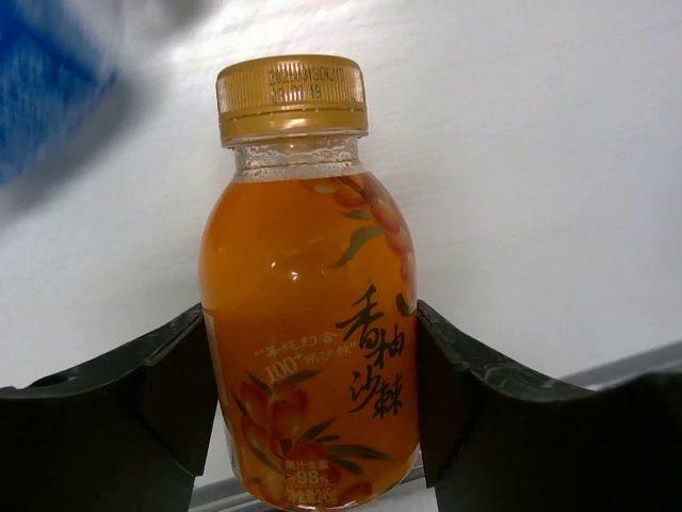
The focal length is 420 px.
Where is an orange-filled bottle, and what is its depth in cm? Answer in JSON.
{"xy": [304, 245], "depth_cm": 10.0}
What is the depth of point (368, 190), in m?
0.111
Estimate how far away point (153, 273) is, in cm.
18.5
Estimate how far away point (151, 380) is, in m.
0.085
